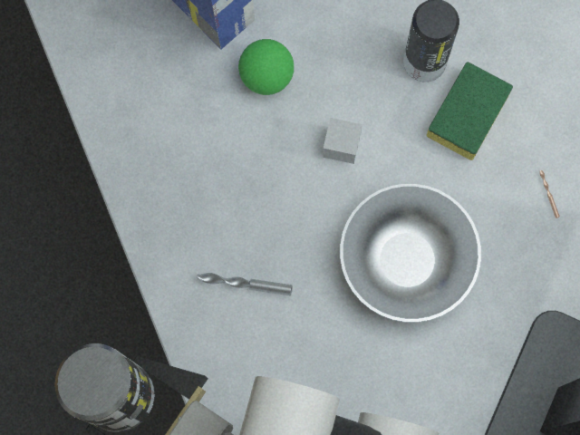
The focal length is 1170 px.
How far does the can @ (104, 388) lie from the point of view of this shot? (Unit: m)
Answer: 1.12 meters
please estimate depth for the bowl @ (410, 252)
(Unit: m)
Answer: 1.38 meters
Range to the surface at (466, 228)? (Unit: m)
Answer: 1.35 meters
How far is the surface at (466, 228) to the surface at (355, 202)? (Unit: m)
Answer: 0.14 meters
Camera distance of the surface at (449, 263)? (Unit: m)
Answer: 1.37 meters
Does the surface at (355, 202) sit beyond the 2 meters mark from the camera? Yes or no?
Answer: no
